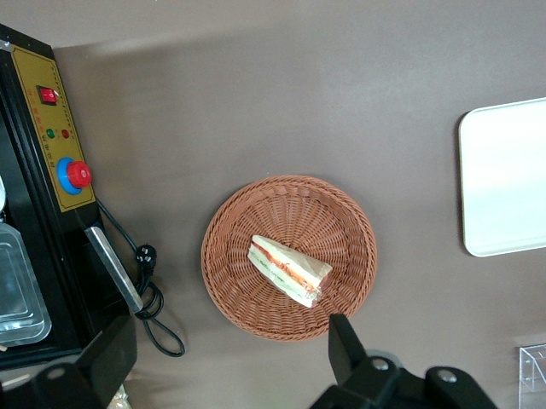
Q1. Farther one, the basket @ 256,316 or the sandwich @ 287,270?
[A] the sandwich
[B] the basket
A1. B

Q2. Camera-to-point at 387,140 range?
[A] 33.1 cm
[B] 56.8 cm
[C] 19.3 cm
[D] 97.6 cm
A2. B

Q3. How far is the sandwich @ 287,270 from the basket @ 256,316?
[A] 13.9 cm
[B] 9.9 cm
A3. A

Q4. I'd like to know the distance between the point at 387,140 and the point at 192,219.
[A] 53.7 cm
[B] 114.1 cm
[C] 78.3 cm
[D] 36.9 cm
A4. D

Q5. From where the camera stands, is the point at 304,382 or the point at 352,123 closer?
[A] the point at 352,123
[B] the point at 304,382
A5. A

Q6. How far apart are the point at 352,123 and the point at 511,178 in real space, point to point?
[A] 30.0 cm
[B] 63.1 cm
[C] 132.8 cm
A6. A

